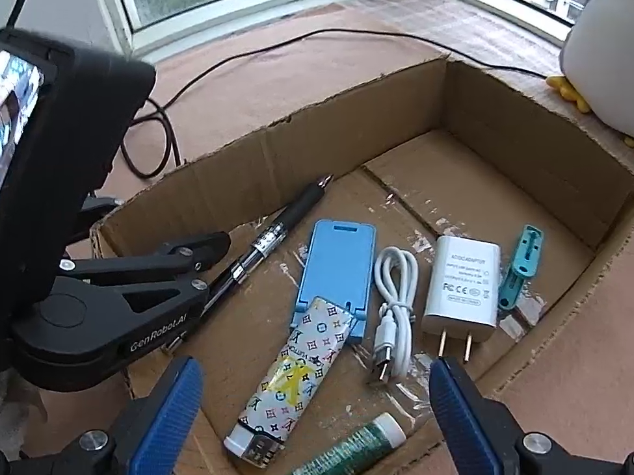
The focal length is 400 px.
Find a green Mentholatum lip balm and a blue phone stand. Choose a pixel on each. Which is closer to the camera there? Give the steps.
Green Mentholatum lip balm: pixel (329, 462), depth ≈ 14.9 cm
Blue phone stand: pixel (335, 267), depth ≈ 21.8 cm
Compare the depths: 14.9 < 21.8
Answer: green Mentholatum lip balm
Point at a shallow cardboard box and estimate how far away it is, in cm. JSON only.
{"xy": [540, 130], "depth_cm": 21.7}
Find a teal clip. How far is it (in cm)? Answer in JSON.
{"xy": [524, 264], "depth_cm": 18.3}
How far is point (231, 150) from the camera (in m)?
0.208
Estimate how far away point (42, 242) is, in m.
0.093
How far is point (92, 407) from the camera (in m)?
0.189
